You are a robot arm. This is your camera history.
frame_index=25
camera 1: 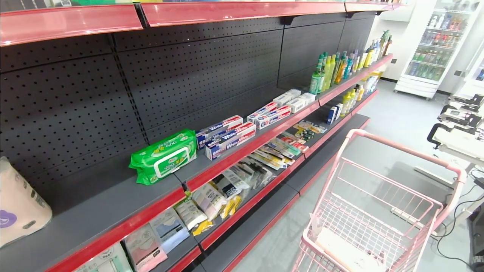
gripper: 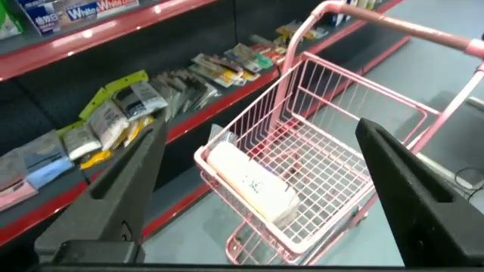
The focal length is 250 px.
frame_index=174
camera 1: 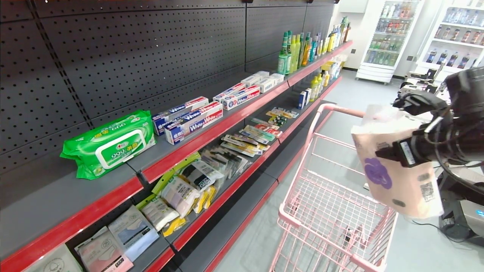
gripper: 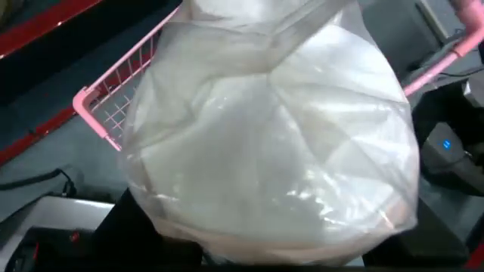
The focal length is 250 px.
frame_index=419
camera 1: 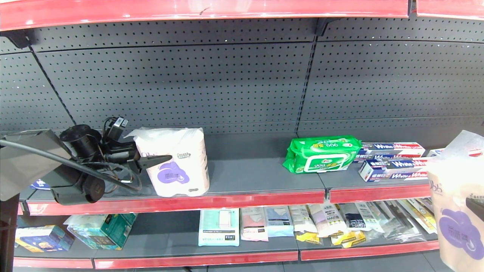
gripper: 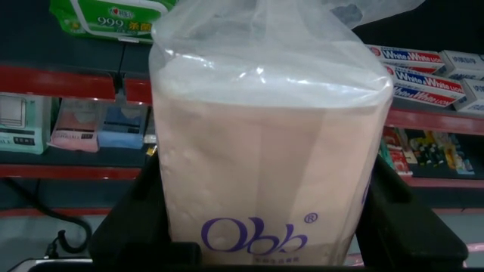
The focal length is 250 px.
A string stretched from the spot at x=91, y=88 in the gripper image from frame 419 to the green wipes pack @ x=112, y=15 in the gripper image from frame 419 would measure 0.11 m.
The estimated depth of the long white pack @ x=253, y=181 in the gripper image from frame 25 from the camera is 0.49 m.
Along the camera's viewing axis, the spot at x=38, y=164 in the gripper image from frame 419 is 0.66 m out.
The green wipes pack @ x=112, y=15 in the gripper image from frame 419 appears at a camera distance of 0.33 m.
